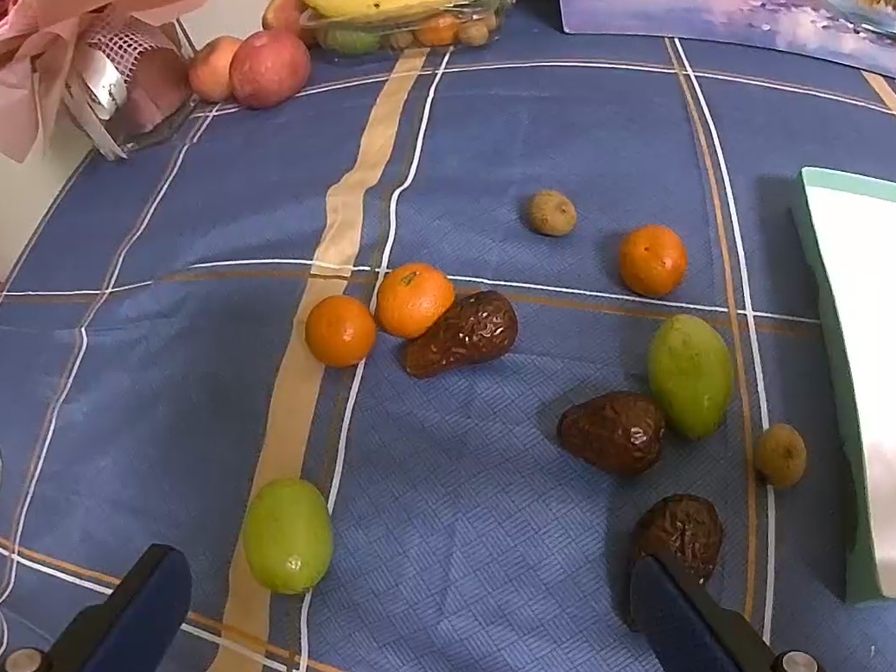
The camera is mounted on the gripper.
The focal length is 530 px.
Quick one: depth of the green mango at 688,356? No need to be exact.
approx. 194 mm
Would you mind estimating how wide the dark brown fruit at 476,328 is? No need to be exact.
approx. 28 mm
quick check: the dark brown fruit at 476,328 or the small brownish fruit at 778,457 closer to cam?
the small brownish fruit
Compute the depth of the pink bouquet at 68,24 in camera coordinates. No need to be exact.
approx. 264 mm
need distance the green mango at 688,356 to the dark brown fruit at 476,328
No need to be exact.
approx. 94 mm
